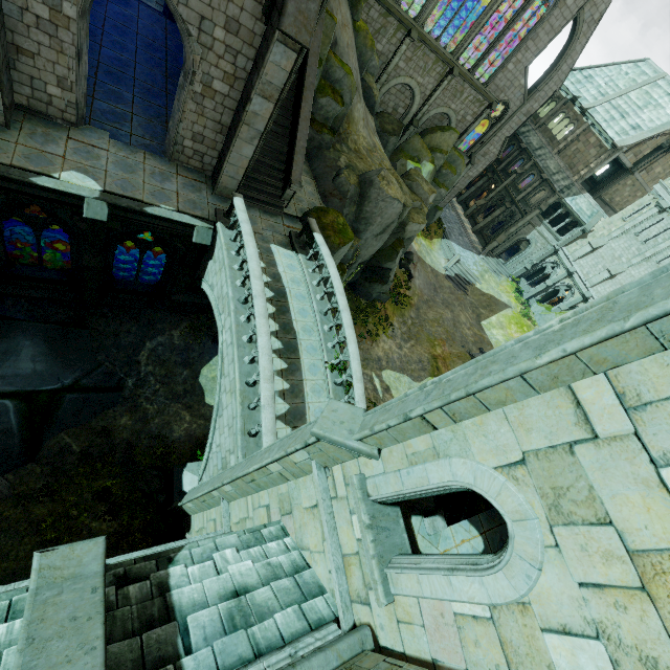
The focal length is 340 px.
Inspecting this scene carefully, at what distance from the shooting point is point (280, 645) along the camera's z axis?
4273mm

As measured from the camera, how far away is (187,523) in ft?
38.4

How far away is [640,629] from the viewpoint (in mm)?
2338

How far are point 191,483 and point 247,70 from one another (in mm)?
13812

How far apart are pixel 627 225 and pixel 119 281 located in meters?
43.2

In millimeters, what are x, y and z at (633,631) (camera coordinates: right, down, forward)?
(2108, 2094, 2363)

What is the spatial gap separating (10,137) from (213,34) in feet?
21.5

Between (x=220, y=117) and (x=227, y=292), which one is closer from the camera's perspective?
(x=227, y=292)

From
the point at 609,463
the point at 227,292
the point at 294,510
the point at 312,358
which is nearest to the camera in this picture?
the point at 609,463

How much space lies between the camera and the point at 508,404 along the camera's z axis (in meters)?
3.18

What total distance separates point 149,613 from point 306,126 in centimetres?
1567

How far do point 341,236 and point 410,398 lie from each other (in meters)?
12.6

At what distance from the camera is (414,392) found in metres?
4.19

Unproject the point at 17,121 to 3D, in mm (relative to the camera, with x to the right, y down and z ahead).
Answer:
(-9499, -6369, 10016)

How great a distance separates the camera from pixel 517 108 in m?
31.1

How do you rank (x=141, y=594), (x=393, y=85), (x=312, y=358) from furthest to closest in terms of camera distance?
1. (x=393, y=85)
2. (x=312, y=358)
3. (x=141, y=594)

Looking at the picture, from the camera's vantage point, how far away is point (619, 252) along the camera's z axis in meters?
33.4

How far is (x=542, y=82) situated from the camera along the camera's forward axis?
2941 cm

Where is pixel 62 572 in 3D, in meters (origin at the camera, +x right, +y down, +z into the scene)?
(-3.21, 2.80, 3.95)

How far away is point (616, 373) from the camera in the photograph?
256cm

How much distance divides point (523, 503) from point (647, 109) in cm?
4678

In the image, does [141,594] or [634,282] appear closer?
[634,282]
